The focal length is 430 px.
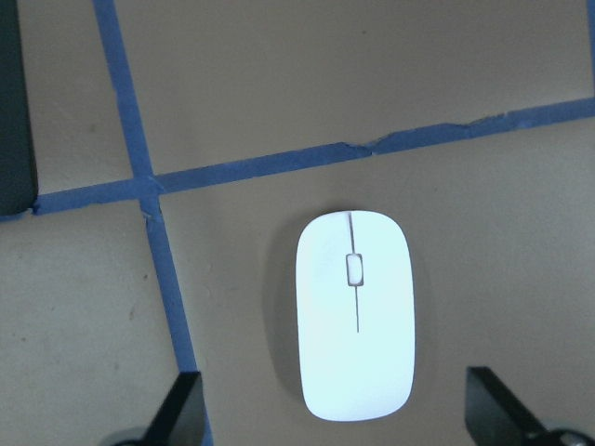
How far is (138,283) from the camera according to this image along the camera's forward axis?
22.4cm

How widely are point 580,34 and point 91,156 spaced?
9.92 inches

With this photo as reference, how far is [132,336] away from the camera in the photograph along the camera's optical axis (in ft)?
0.748

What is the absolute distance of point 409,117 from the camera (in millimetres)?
217

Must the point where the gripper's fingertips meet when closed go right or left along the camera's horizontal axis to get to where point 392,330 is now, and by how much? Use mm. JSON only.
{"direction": "right", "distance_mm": 33}

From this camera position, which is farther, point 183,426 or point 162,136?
point 162,136

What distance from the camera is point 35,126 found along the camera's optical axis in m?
0.210

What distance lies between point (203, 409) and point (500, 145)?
7.32 inches

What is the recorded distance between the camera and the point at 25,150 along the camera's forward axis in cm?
21.1

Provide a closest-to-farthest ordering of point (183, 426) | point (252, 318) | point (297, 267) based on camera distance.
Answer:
point (183, 426) < point (297, 267) < point (252, 318)

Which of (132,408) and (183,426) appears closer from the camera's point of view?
(183,426)

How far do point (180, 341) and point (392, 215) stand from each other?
0.131 meters

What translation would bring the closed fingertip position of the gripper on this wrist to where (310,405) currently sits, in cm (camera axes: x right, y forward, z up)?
(-0.7, 6.0, -3.5)

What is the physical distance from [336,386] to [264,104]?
145 millimetres

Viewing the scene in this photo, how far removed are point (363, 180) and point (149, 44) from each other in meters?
0.124

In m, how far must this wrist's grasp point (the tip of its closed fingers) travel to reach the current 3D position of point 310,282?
0.055

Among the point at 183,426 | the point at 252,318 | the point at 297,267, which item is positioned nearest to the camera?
the point at 183,426

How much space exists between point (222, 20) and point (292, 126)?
60mm

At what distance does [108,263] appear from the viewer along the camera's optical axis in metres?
0.221

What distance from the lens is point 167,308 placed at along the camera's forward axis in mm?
227

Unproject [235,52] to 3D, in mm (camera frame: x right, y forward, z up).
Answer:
(-33, 209, 81)

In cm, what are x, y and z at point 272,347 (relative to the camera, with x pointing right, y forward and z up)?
(-1.6, 23.3, -6.9)

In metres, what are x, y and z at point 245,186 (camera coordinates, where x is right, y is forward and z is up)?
(-0.029, 0.219, 0.017)

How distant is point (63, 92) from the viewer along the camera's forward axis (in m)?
0.208

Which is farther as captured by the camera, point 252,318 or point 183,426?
point 252,318

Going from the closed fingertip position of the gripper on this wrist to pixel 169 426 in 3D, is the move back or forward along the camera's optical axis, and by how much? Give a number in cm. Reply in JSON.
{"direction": "back", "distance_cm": 4.8}

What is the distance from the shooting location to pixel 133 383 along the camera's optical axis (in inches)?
9.14
